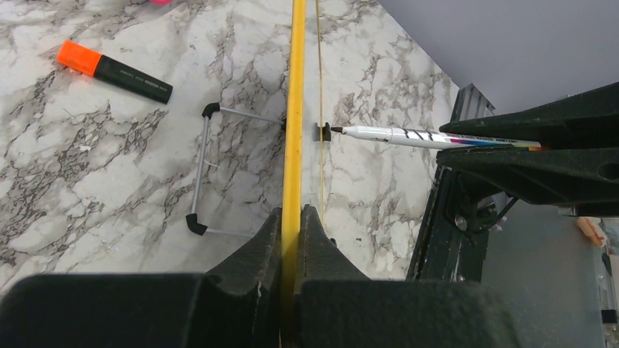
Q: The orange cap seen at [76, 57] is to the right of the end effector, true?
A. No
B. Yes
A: A
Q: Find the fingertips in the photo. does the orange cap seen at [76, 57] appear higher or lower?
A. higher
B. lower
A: A
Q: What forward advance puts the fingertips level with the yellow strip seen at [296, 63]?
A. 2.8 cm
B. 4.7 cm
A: B
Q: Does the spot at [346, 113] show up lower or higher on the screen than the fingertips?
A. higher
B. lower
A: A
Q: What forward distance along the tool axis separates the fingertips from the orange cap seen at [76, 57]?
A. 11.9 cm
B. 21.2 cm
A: B
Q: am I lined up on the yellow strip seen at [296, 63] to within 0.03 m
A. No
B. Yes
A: A
